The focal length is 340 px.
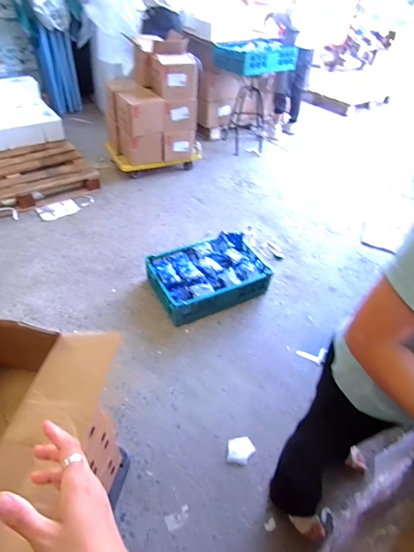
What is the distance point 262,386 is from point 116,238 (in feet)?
4.147

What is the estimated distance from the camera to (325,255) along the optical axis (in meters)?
2.130

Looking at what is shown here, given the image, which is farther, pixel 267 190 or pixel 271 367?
pixel 267 190

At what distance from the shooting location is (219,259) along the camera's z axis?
1.873 metres

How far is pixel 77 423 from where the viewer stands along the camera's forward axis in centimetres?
44.8

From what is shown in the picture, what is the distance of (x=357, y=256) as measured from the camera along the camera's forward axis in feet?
6.839

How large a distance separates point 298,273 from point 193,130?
1.296 meters

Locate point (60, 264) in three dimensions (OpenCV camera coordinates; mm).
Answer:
(-841, -67, 1965)

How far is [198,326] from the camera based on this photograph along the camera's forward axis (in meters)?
1.720

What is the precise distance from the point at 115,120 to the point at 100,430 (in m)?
2.102

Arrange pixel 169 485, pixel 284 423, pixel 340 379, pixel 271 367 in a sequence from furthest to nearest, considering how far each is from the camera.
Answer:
pixel 271 367
pixel 284 423
pixel 169 485
pixel 340 379

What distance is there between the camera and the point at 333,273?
2.008 metres

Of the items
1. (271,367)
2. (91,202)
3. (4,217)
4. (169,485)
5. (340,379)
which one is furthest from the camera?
(91,202)

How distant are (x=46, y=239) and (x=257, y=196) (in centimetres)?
149.1

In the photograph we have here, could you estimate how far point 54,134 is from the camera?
100.91 inches

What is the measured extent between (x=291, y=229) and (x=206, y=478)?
1627 mm

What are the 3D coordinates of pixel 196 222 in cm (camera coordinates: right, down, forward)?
(-6.9, -35.8, 231.3)

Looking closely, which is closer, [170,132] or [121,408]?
[121,408]

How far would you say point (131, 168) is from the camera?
2.474 m

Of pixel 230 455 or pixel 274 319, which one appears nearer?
pixel 230 455

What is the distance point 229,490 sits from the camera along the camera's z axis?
1227 mm

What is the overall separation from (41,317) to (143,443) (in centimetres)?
80.1

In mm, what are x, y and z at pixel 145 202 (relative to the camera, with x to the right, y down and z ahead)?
(-438, -524, 2444)
